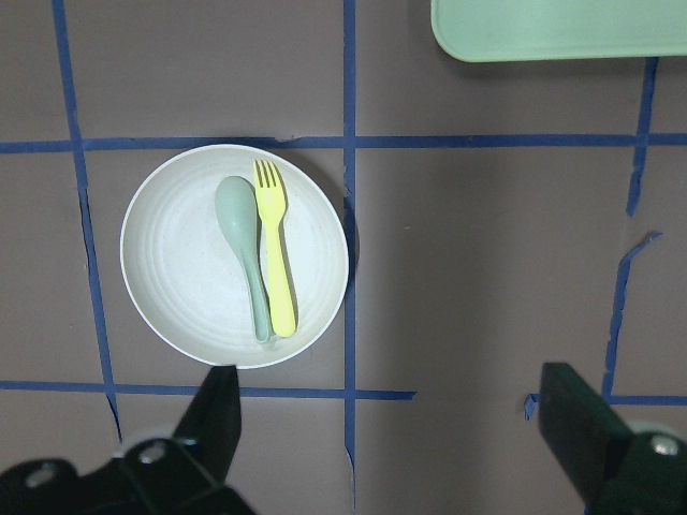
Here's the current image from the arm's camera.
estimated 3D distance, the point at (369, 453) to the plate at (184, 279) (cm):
24.7
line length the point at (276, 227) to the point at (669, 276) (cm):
34.2
